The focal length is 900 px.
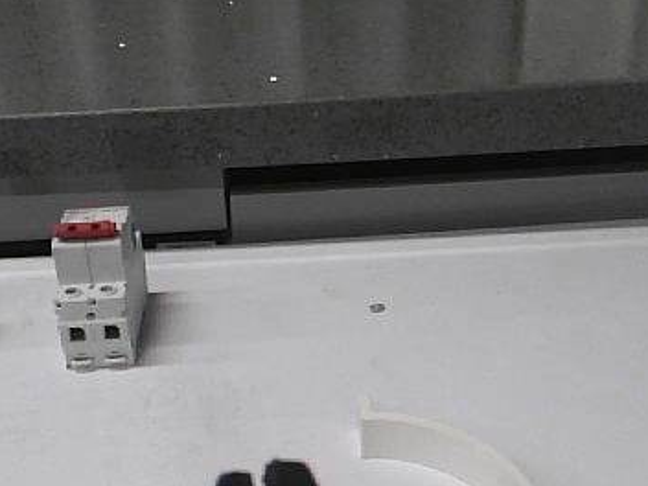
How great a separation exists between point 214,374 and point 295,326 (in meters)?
0.060

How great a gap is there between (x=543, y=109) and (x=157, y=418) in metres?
0.283

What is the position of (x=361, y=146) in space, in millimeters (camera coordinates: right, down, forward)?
(22, -57, 540)

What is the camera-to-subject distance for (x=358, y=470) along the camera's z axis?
38.7cm

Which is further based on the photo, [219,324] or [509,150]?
[509,150]

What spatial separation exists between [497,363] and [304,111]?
18.2 cm

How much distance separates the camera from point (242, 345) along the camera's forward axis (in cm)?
47.7

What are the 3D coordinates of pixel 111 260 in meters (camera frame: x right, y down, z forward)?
(-0.107, 0.009, 0.448)

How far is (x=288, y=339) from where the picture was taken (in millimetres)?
481

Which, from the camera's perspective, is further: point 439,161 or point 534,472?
point 439,161

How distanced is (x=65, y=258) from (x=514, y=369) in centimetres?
22.9

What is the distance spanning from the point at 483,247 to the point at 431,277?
0.050m

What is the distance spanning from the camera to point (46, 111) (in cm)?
52.6

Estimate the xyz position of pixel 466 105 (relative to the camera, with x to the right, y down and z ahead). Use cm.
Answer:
(8.1, -7.8, 53.2)

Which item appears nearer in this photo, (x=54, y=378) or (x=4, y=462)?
(x=4, y=462)

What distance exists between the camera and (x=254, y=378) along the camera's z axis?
1.473 ft

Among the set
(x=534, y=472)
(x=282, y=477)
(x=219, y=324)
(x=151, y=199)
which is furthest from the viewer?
(x=151, y=199)

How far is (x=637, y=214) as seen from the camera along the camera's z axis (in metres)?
0.600

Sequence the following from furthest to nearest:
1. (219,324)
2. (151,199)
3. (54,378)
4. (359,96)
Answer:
(151,199)
(359,96)
(219,324)
(54,378)

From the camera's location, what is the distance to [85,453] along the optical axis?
15.71 inches

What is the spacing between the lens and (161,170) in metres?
0.554

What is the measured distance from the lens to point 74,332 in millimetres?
446

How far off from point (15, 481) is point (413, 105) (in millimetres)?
298
